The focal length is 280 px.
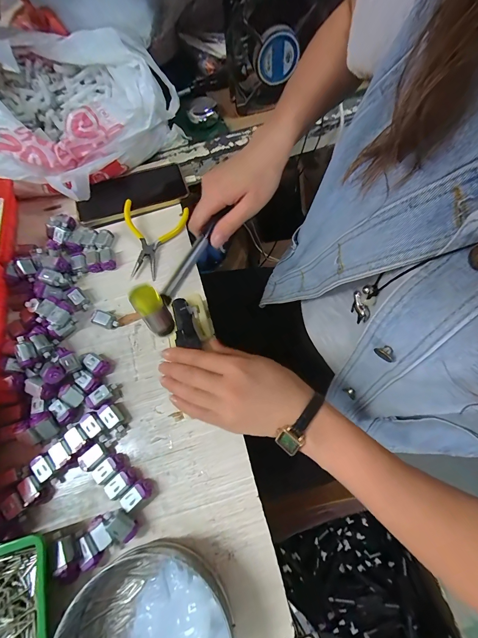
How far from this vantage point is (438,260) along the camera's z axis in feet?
0.631

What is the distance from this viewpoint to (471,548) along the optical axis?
20.7 cm

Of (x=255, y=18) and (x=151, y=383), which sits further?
(x=255, y=18)

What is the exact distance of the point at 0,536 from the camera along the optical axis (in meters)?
0.265

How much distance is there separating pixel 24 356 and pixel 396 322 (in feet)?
1.210

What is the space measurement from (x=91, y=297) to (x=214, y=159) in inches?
12.52

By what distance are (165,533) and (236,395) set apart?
0.156 meters

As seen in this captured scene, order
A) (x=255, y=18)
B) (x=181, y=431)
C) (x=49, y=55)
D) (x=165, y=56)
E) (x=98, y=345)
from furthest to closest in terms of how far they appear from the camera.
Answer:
(x=165, y=56) > (x=49, y=55) > (x=255, y=18) > (x=98, y=345) > (x=181, y=431)

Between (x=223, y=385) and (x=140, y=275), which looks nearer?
(x=223, y=385)

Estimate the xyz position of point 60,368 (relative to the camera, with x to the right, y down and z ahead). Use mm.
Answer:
(-195, 54, 310)

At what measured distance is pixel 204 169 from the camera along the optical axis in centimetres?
50.1

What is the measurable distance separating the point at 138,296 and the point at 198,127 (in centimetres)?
43.4

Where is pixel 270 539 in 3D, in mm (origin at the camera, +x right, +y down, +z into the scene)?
(30, 207, 268)

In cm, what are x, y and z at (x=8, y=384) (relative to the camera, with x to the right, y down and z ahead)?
(-25.2, 7.1, 31.2)

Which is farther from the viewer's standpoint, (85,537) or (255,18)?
(255,18)

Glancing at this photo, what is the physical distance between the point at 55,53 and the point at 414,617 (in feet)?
3.742

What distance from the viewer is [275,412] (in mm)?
254

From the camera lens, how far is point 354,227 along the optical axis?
23.8 cm

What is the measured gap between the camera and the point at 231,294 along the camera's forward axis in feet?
2.167

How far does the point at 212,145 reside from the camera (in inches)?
19.53

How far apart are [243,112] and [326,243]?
15.44 inches

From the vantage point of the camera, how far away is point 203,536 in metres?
0.272

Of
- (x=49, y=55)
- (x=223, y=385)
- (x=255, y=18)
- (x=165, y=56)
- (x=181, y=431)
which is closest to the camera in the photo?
(x=223, y=385)
